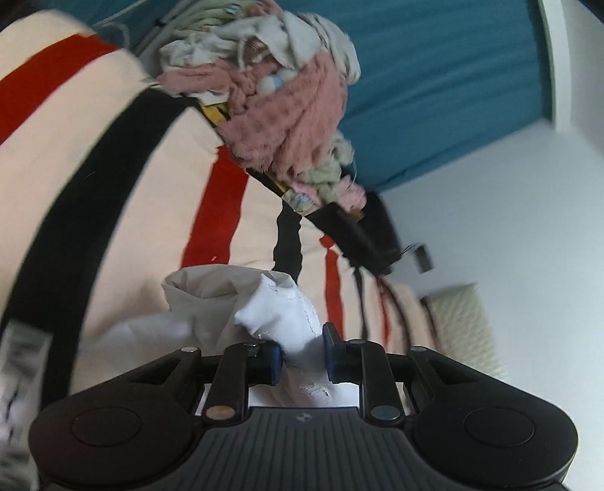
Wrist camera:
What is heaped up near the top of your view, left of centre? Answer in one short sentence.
It is a pile of crumpled cloths or laundry.

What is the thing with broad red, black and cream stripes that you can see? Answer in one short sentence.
It looks like a striped blanket or bed cover.

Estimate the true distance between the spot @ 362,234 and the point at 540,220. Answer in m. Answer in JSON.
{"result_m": 1.26}

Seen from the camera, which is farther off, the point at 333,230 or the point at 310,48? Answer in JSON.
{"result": "point at 333,230"}

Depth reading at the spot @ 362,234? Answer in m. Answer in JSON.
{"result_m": 1.43}

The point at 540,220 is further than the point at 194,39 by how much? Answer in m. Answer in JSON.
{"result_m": 0.57}

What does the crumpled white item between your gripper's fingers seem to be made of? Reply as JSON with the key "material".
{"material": "fabric"}

